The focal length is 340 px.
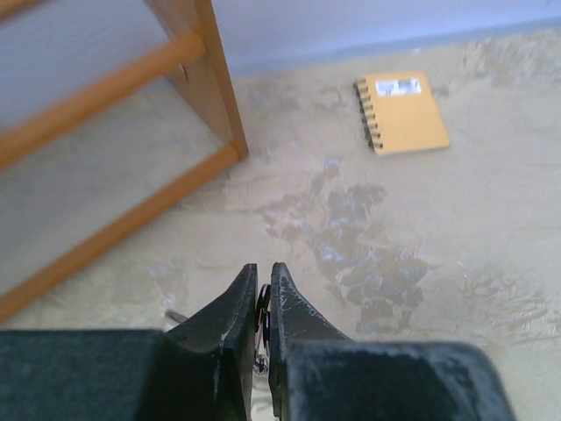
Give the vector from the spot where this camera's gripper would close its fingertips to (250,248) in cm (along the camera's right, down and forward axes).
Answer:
(-2.5, 0.9, 18.2)

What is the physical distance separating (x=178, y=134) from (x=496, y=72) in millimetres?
382

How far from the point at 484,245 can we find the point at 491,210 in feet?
0.12

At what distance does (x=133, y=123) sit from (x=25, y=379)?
41.2 centimetres

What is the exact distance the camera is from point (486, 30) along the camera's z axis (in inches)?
17.16

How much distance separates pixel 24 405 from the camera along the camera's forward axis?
30 mm

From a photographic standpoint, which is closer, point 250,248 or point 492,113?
point 250,248

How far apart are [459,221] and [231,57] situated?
0.33 meters

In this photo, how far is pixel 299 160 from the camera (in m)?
0.37

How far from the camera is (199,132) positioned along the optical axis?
38.4 cm

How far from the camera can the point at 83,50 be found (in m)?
0.24

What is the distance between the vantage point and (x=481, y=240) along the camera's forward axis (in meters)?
0.32

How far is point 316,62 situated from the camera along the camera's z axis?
16.69 inches

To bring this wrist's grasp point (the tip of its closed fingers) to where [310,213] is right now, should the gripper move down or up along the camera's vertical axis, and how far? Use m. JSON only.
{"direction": "up", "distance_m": 0.025}

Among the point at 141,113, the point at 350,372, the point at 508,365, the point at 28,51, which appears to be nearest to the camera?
the point at 350,372

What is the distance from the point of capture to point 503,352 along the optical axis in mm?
285

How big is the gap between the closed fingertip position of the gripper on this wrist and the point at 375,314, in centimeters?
18.8

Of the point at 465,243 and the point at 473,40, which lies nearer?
the point at 465,243

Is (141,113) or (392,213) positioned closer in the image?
(392,213)

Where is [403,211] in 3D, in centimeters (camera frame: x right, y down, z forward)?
(11.8, -0.2, 33.8)

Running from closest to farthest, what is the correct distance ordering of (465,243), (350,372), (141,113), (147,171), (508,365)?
(350,372)
(508,365)
(465,243)
(147,171)
(141,113)

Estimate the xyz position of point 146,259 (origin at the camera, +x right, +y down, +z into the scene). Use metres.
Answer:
(-0.134, 0.044, 0.331)

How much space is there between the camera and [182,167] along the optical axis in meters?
0.37

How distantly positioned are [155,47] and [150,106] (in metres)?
0.20

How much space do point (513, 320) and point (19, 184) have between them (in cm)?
51.1

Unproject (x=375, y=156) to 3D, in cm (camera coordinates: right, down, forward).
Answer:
(9.7, -6.1, 36.4)

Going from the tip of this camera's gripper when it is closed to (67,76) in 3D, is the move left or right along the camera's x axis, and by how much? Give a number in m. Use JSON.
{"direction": "left", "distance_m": 0.138}
